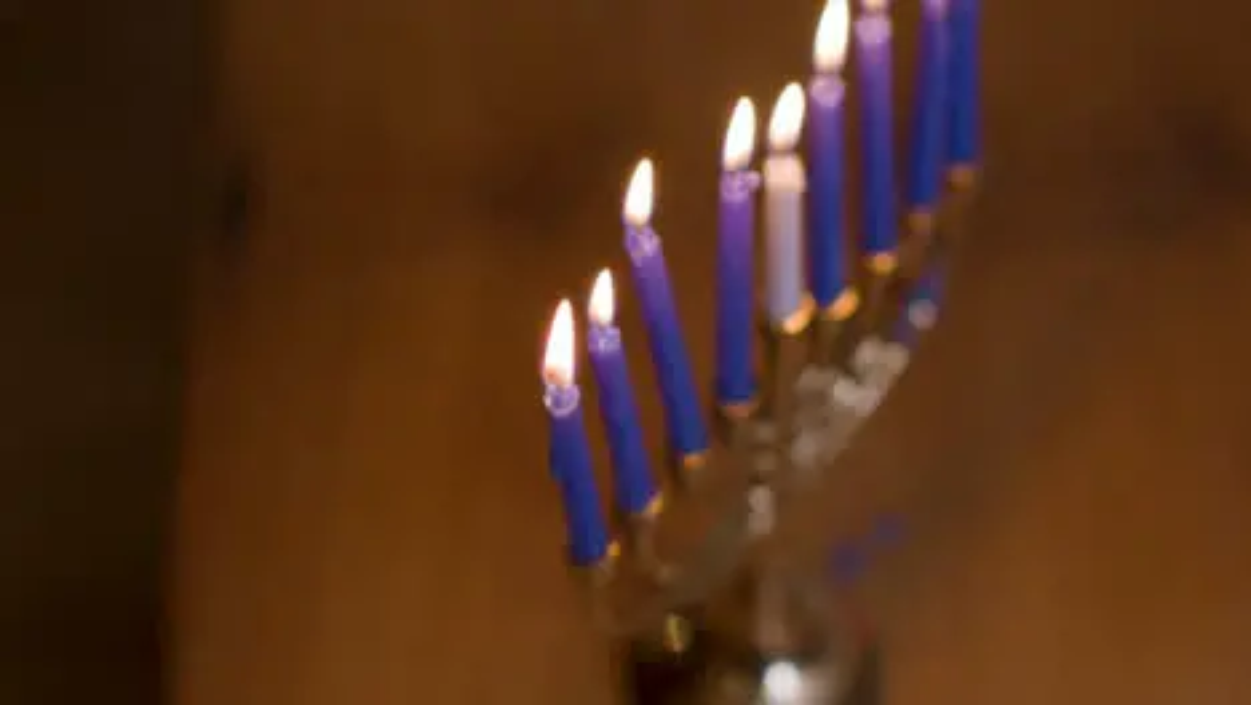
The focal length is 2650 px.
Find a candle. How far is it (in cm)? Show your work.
Location: (736, 263)
Edges: (733, 409), (741, 100)
Size in the image = sqrt((741 - 733)**2 + (409 - 100)**2) = 309 px
Actual size ~ 7.4 cm
Distance from the camera = focal length * actual size / size in the image = 2650 * 7.4 / 309 = 63.5 cm
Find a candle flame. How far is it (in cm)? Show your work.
Location: (560, 348)
Edges: (557, 383), (565, 300)
Size in the image = sqrt((565 - 557)**2 + (383 - 300)**2) = 83 px
Actual size ~ 2.0 cm
Distance from the camera = focal length * actual size / size in the image = 2650 * 2.0 / 83 = 63.9 cm
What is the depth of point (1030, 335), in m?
0.786
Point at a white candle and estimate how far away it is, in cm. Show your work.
Location: (784, 214)
Edges: (784, 329), (789, 84)
Size in the image = sqrt((789 - 784)**2 + (329 - 84)**2) = 245 px
Actual size ~ 5.8 cm
Distance from the camera = focal length * actual size / size in the image = 2650 * 5.8 / 245 = 62.7 cm
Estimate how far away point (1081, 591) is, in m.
0.735
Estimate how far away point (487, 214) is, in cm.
82.1
